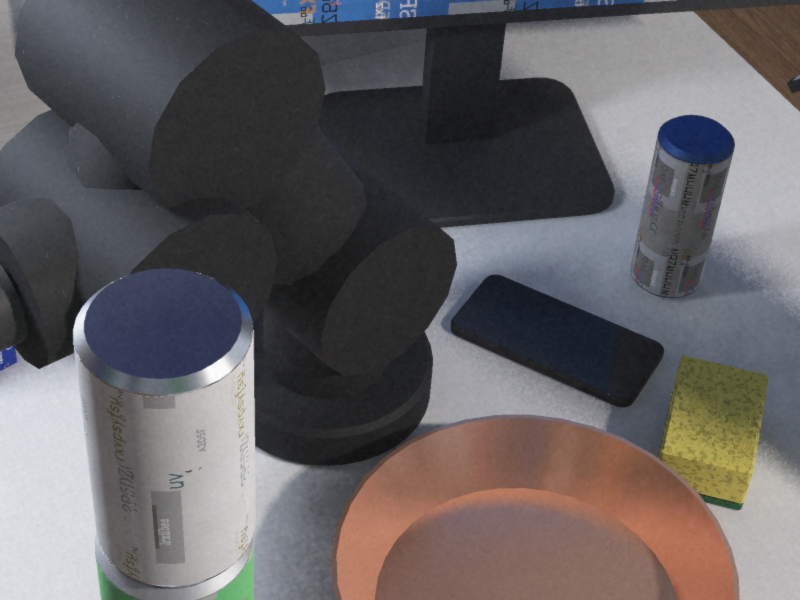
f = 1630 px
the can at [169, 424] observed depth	59 cm
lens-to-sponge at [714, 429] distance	105 cm
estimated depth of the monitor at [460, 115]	128 cm
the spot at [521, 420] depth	104 cm
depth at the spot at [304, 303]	97 cm
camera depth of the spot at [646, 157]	132 cm
